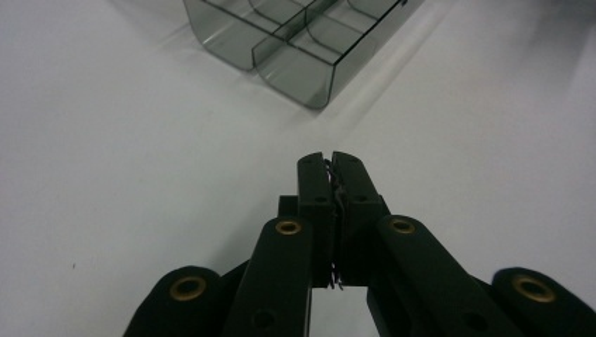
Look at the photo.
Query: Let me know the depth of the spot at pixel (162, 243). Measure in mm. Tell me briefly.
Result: It's about 161 millimetres away.
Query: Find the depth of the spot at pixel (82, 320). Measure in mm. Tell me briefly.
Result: Approximately 142 millimetres.
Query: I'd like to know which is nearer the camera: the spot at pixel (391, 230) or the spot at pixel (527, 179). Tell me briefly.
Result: the spot at pixel (391, 230)
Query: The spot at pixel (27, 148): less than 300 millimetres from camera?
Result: Yes
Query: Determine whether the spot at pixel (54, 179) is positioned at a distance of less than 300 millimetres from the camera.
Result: Yes
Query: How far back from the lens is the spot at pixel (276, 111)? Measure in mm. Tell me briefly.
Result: It's 209 millimetres away.
